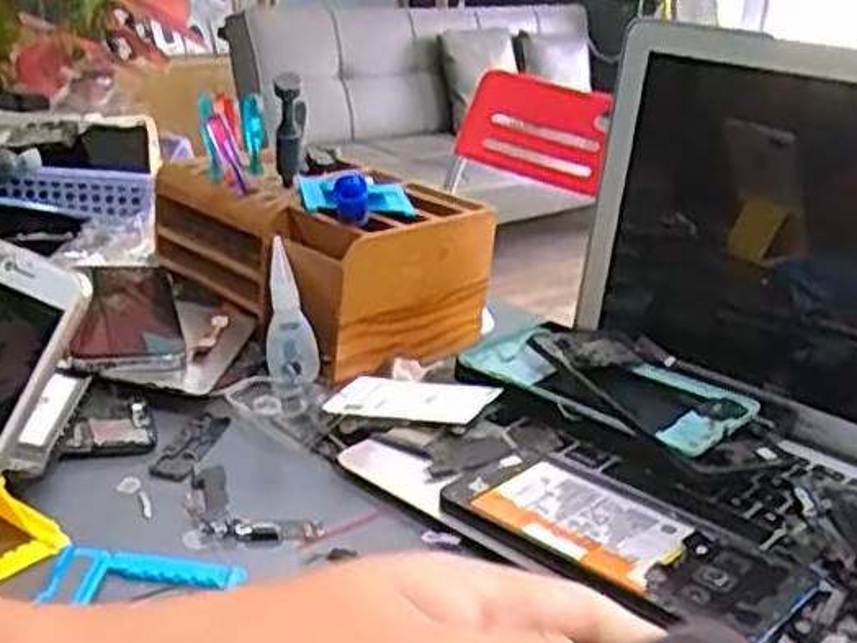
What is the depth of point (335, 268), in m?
0.68
